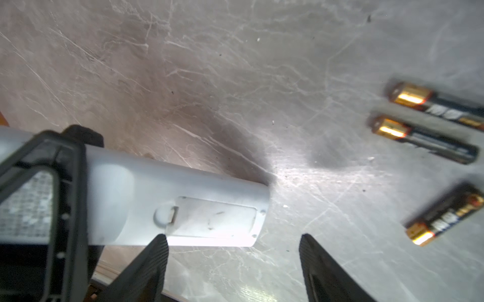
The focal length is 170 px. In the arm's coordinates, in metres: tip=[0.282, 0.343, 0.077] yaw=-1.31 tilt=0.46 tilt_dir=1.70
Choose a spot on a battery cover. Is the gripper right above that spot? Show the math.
Battery cover: at (214, 218)
Where the gripper would land: (258, 197)
Error right in the image ~ -0.022 m
Error up in the image ~ -0.004 m
Image right, in the arm's axes = (cos(yaw), sin(yaw)) = (cos(-1.31), sin(-1.31)) = (0.258, -0.966)
Image up, in the arm's axes = (-sin(yaw), cos(yaw)) = (0.966, 0.258)
Move = error right * image right + error up * image up = -0.022 * (0.258, -0.966) + (-0.004) * (0.966, 0.258) = (-0.010, 0.020) m
New position = tip + move = (0.282, 0.343) + (-0.010, 0.020) = (0.272, 0.363) m
Length of the move = sqrt((-0.010)**2 + 0.020**2) = 0.022 m
Lined up (within 0.02 m)? 0.022 >= 0.02, so no
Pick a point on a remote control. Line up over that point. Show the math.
Remote control: at (183, 193)
Where the gripper would land: (258, 197)
Error right in the image ~ -0.035 m
Error up in the image ~ 0.019 m
Image right, in the arm's axes = (cos(yaw), sin(yaw)) = (cos(-1.31), sin(-1.31)) = (0.258, -0.966)
Image up, in the arm's axes = (-sin(yaw), cos(yaw)) = (0.966, 0.258)
Move = error right * image right + error up * image up = -0.035 * (0.258, -0.966) + 0.019 * (0.966, 0.258) = (0.009, 0.039) m
New position = tip + move = (0.282, 0.343) + (0.009, 0.039) = (0.291, 0.382) m
Length of the move = sqrt(0.009**2 + 0.039**2) = 0.040 m
Lined up already (within 0.02 m)? 0.040 >= 0.02, so no
